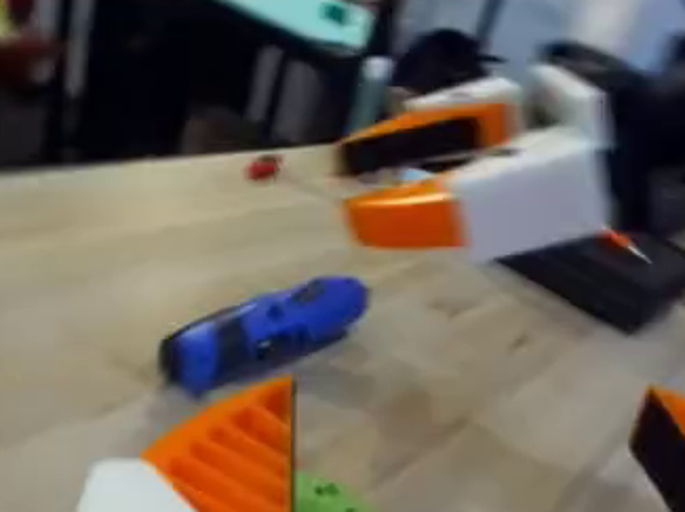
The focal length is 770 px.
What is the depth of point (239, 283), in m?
0.639
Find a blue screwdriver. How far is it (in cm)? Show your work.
Pixel: (264, 331)
Edge pixels: (253, 300), (279, 367)
Span in the image = sqrt((279 - 253)**2 + (367 - 300)**2) = 72 px
Physical span ~ 5.1 cm
Depth = focal length * physical span / span in the image = 770 * 5.1 / 72 = 54.5 cm
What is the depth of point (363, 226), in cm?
31.0
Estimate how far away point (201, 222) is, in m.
0.721
